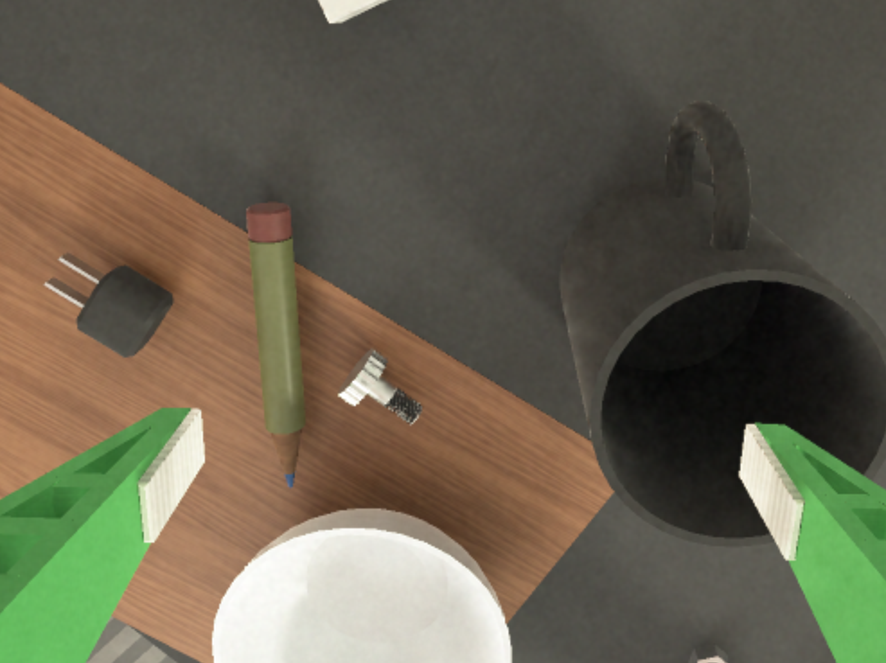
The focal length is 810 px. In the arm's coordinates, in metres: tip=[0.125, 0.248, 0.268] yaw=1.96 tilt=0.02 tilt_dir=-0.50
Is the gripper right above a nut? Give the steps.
Nut: pixel (708, 656)
Where the gripper would land: (487, 194)
Gap right in the image ≈ 0.109 m
Gap up in the image ≈ -0.213 m
Image right, in the arm's axes = (cos(yaw), sin(yaw)) = (cos(1.96), sin(1.96)) = (-0.379, 0.925)
Image up, in the arm's axes = (-sin(yaw), cos(yaw)) = (-0.925, -0.379)
Move = gap right × image right + gap up × image up = 0.109 × (-0.379, 0.925) + (-0.213) × (-0.925, -0.379) = (0.156, 0.182) m
Goal = tip + move = (0.125, 0.248) + (0.156, 0.182) = (0.281, 0.430) m
Length of the move = √(0.156² + 0.182²) = 0.240 m
Lined up (within 0.02 m)? 0.240 ≥ 0.02, so no
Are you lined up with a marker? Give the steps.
Marker: pixel (277, 327)
Where the gripper would land: (487, 194)
Gap right in the image ≈ -0.081 m
Gap up in the image ≈ -0.053 m
Image right, in the arm's axes = (cos(yaw), sin(yaw)) = (cos(1.96), sin(1.96)) = (-0.379, 0.925)
Image up, in the arm's axes = (-sin(yaw), cos(yaw)) = (-0.925, -0.379)
Move = gap right × image right + gap up × image up = -0.081 × (-0.379, 0.925) + (-0.053) × (-0.925, -0.379) = (0.080, -0.055) m
Goal = tip + move = (0.125, 0.248) + (0.080, -0.055) = (0.205, 0.193) m
Length of the move = √(0.080² + (-0.055)²) = 0.097 m
Lined up (within 0.02 m)? 0.097 ≥ 0.02, so no
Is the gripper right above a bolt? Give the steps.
Bolt: pixel (378, 387)
Where the gripper would land: (487, 194)
Gap right in the image ≈ -0.042 m
Gap up in the image ≈ -0.078 m
Image right, in the arm's axes = (cos(yaw), sin(yaw)) = (cos(1.96), sin(1.96)) = (-0.379, 0.925)
Image up, in the arm's axes = (-sin(yaw), cos(yaw)) = (-0.925, -0.379)
Move = gap right × image right + gap up × image up = -0.042 × (-0.379, 0.925) + (-0.078) × (-0.925, -0.379) = (0.088, -0.009) m
Goal = tip + move = (0.125, 0.248) + (0.088, -0.009) = (0.213, 0.239) m
Length of the move = √(0.088² + (-0.009)²) = 0.088 m
Lined up (within 0.02 m)? 0.088 ≥ 0.02, so no
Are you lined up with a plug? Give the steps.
Plug: pixel (115, 306)
Where the gripper would land: (487, 194)
Gap right in the image ≈ -0.142 m
Gap up in the image ≈ -0.043 m
Image right, in the arm's axes = (cos(yaw), sin(yaw)) = (cos(1.96), sin(1.96)) = (-0.379, 0.925)
Image up, in the arm's axes = (-sin(yaw), cos(yaw)) = (-0.925, -0.379)
Move = gap right × image right + gap up × image up = -0.142 × (-0.379, 0.925) + (-0.043) × (-0.925, -0.379) = (0.094, -0.115) m
Goal = tip + move = (0.125, 0.248) + (0.094, -0.115) = (0.219, 0.133) m
Length of the move = √(0.094² + (-0.115)²) = 0.149 m
Lined up (within 0.02 m)? 0.149 ≥ 0.02, so no
